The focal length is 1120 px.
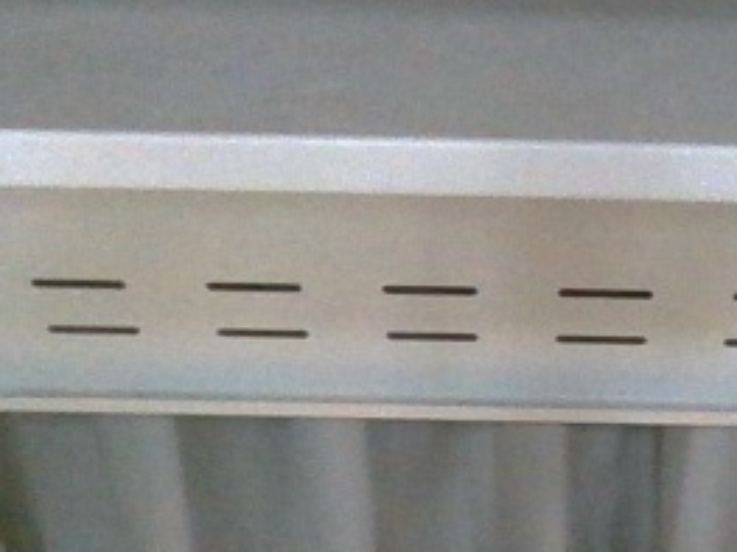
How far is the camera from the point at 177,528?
71.7 cm

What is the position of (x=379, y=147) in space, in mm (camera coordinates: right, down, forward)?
(5, -40, 369)

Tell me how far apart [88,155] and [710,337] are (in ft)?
1.038

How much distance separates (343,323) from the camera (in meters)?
0.571

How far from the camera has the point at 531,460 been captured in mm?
688

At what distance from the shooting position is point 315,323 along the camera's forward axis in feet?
1.879

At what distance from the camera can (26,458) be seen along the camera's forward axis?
29.35 inches

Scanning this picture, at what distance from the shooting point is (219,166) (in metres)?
0.379

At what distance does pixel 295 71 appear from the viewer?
445mm

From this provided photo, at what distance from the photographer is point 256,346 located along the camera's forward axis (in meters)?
0.584

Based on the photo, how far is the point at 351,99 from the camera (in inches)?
15.96

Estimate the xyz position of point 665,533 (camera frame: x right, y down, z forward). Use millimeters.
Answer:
(190, 164, 686)

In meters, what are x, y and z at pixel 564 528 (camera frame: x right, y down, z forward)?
(0.126, 0.161, 0.698)
